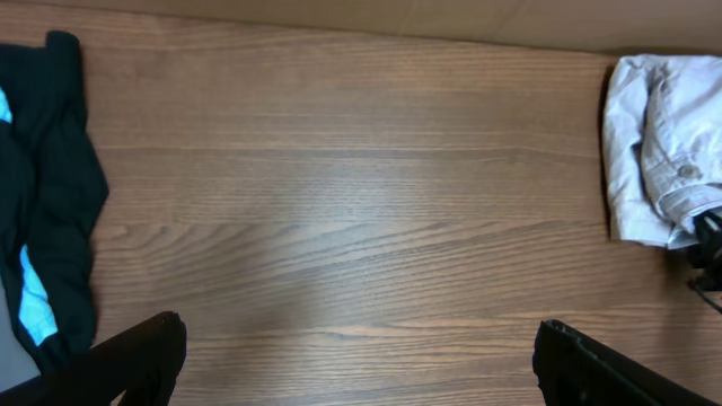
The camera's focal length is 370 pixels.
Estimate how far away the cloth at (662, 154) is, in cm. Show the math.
Actual span ≈ 26.3 cm
Opposite edges: (662, 56), (662, 246)
Span in the image = 246 - 56 = 190 px
Distance = focal length * actual span / span in the image = 370 * 26.3 / 190 = 51.2 cm
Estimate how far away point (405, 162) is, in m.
0.47
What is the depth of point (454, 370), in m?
0.45
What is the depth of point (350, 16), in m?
0.46
